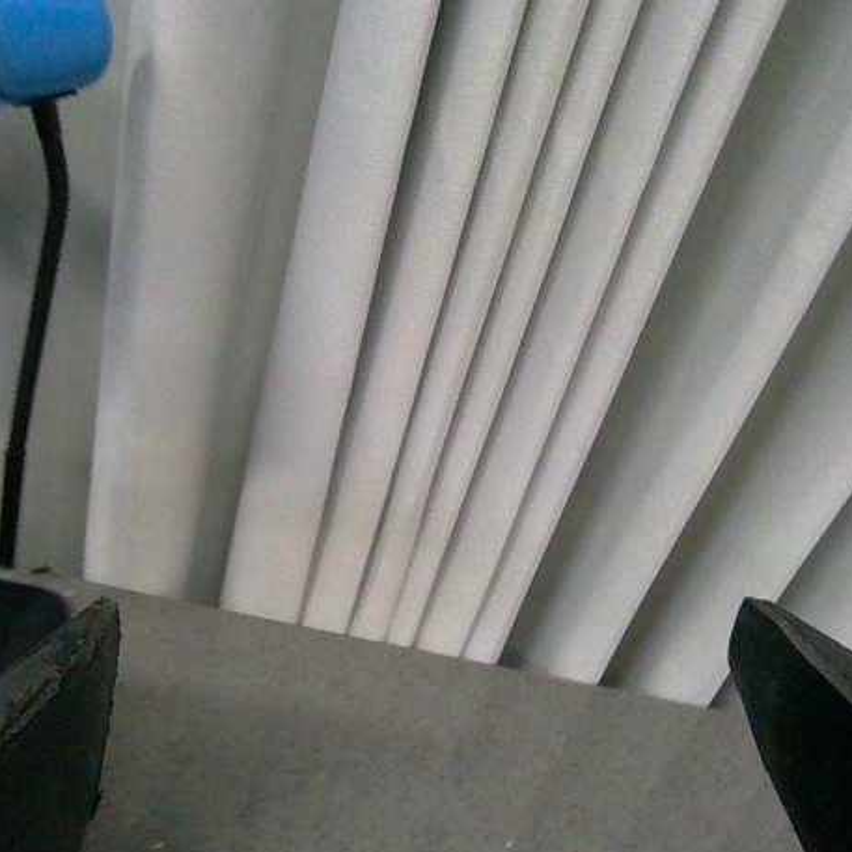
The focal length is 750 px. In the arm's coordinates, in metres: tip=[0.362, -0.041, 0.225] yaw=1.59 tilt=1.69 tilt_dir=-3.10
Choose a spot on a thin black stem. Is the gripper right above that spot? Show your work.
Thin black stem: at (45, 112)
Going straight down, the gripper lands: below the picture
Error right in the picture ≈ -0.159 m
Error up in the picture ≈ 0.278 m
Picture right, in the arm's axes = (cos(yaw), sin(yaw)) = (cos(1.59), sin(1.59)) = (-0.019, 1.000)
Picture up, in the arm's axes = (-sin(yaw), cos(yaw)) = (-1.000, -0.019)
Move = error right × picture right + error up × picture up = -0.159 × (-0.019, 1.000) + 0.278 × (-1.000, -0.019) = (-0.275, -0.164) m
Goal = tip + move = (0.362, -0.041) + (-0.275, -0.164) = (0.087, -0.205) m
Length of the move = √((-0.275)² + (-0.164)²) = 0.320 m
Lined up (within 0.02 m)? 0.320 ≥ 0.02, so no
